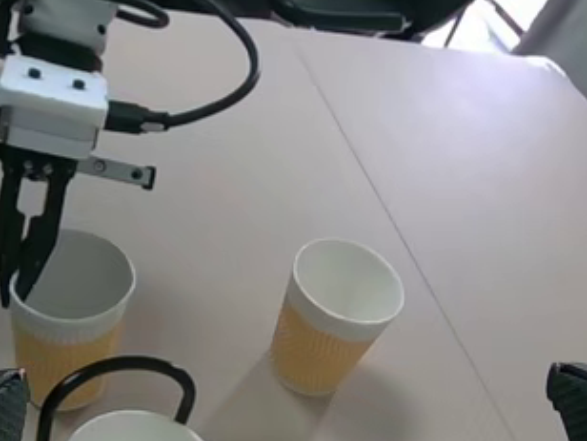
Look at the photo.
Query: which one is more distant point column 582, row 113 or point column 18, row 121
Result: That would be point column 582, row 113.
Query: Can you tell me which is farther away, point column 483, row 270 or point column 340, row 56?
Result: Point column 340, row 56 sits farther back.
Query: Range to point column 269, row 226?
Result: 0.613 m, roughly.
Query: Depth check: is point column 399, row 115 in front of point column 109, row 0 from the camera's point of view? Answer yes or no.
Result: no
